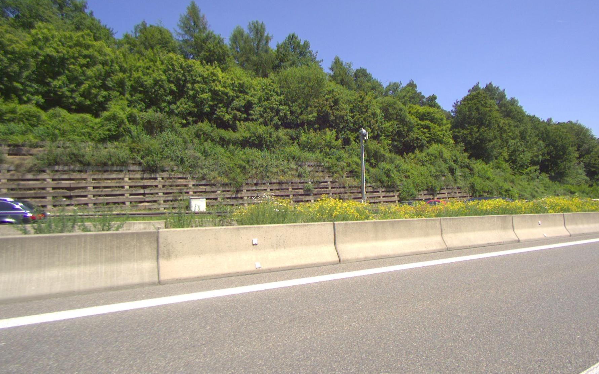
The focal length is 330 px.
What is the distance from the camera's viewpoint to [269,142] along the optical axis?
1317 inches

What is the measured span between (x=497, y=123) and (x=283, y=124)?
41636mm

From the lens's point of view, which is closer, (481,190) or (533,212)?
(533,212)

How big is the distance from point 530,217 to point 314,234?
888 centimetres

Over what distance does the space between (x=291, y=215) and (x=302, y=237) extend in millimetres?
1141

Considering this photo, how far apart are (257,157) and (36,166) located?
16.8 meters

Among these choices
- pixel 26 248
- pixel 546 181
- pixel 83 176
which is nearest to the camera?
pixel 26 248

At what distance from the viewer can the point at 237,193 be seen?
29736 millimetres

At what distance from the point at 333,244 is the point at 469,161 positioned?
49.2 metres

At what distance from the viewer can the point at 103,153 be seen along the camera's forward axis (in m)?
24.9

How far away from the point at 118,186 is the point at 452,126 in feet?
183

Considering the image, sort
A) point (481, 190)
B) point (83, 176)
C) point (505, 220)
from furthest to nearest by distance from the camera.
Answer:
point (481, 190) > point (83, 176) > point (505, 220)

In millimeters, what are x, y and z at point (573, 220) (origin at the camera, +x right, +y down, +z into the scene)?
(10735, 1275, 12952)

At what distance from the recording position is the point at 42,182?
2282 centimetres

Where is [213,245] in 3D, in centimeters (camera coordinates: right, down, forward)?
(-150, 99, 576)

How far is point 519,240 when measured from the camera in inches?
402

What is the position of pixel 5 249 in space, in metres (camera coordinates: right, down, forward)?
(-3.88, 0.80, 4.33)

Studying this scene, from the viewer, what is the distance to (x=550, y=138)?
73.2 metres

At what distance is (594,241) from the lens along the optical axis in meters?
10.2

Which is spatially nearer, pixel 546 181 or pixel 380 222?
pixel 380 222

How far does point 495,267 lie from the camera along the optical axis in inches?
258

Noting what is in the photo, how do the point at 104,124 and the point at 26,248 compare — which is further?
the point at 104,124

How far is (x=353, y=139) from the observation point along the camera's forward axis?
150 ft
